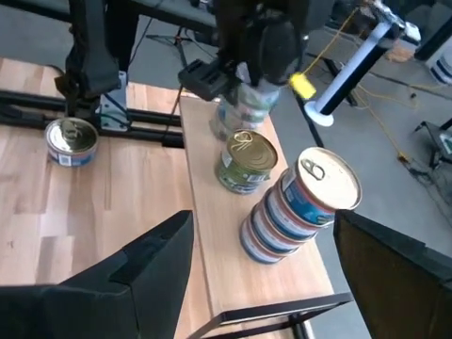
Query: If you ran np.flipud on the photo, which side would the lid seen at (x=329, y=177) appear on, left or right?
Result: right
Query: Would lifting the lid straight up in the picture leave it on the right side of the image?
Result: yes
